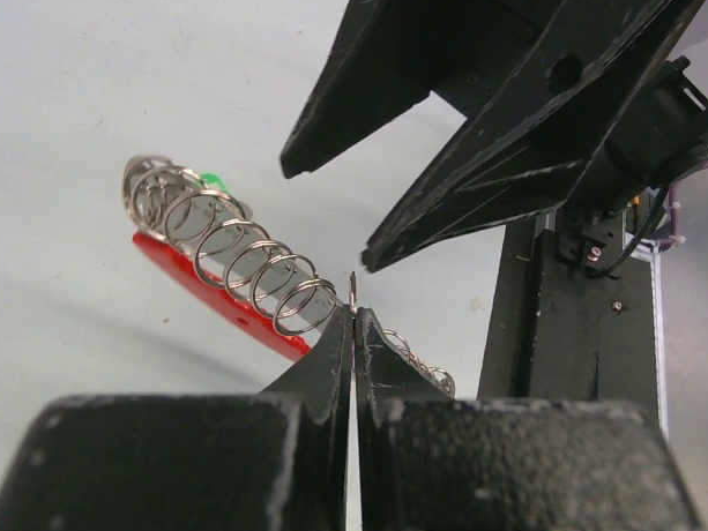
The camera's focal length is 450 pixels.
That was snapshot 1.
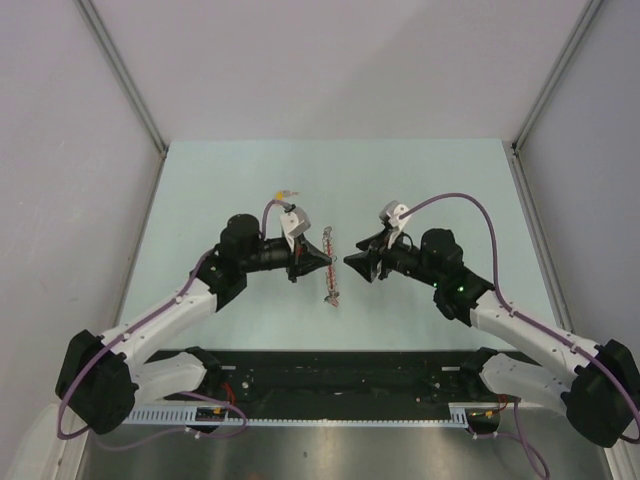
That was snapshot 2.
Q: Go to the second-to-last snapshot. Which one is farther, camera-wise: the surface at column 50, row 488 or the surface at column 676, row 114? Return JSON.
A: {"value": "surface at column 676, row 114"}
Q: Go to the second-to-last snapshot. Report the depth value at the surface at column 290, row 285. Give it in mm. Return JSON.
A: {"value_mm": 144}
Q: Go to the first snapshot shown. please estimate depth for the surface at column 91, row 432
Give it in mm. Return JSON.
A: {"value_mm": 33}
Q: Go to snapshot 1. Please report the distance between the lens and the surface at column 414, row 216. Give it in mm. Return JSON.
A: {"value_mm": 143}
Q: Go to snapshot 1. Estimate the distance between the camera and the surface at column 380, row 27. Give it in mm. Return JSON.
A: {"value_mm": 154}
